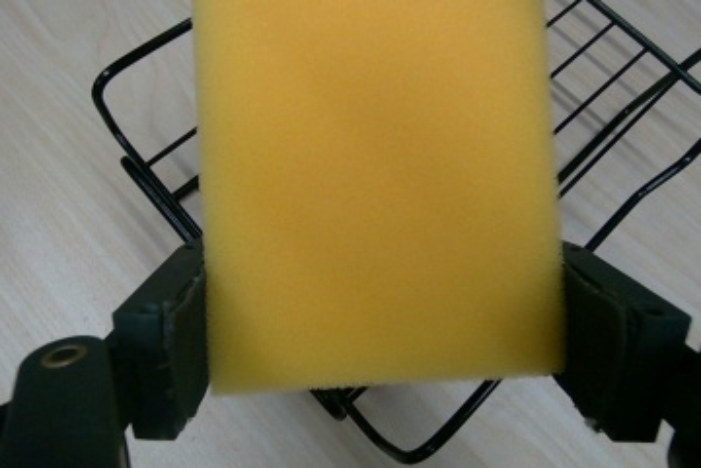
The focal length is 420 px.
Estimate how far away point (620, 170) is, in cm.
19.9
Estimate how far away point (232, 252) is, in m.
0.080
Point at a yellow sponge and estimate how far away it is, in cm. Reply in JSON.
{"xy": [378, 186], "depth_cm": 7.9}
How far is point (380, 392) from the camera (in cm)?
16.2
